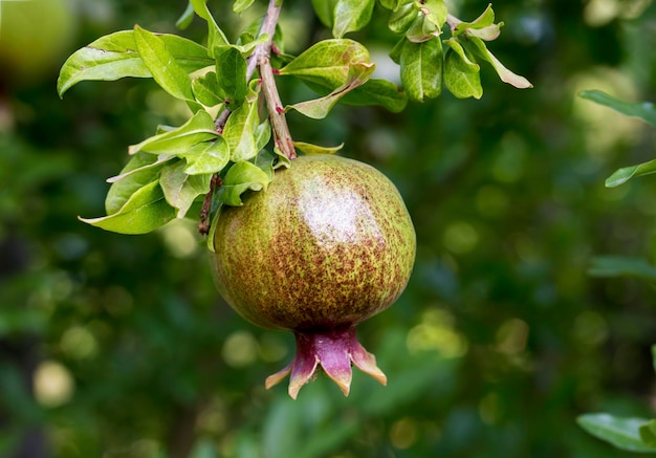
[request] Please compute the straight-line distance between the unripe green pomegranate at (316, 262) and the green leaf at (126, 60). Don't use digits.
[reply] one hundred eleven millimetres
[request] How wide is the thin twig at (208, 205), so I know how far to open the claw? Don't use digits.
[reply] three millimetres
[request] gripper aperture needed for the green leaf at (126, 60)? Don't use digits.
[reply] eighteen millimetres
